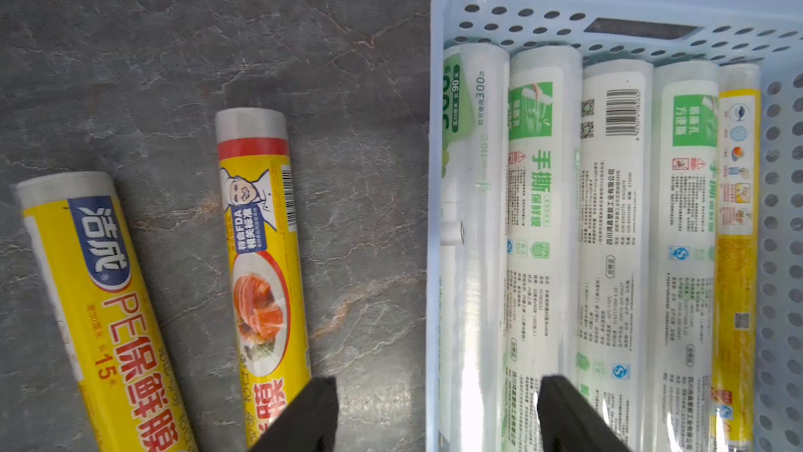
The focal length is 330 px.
- Would you agree or disagree that, from the camera's view, the white plastic wrap roll seen at <547, 68> is not on the gripper's right? Return JSON.
- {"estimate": "disagree"}
- Is the statement 'the white plastic wrap roll seen at <547, 68> is to the right of the gripper, as the camera sees it' true or false? Return JSON.
- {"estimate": "true"}
